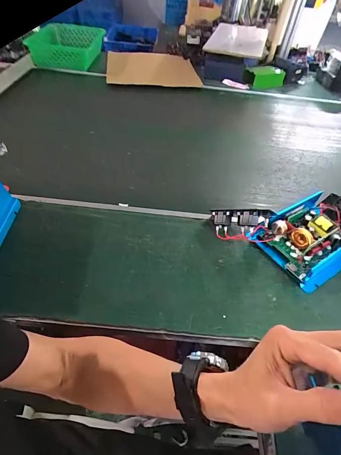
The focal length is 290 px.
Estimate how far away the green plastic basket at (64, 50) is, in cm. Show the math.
Edges: (23, 43), (101, 49)
True size ≈ 35.2 cm
Size in pixels = sqrt((101 - 23)^2 + (49 - 43)^2) = 78 px
Depth = focal length * true size / size in pixels = 290 * 35.2 / 78 = 130.9 cm
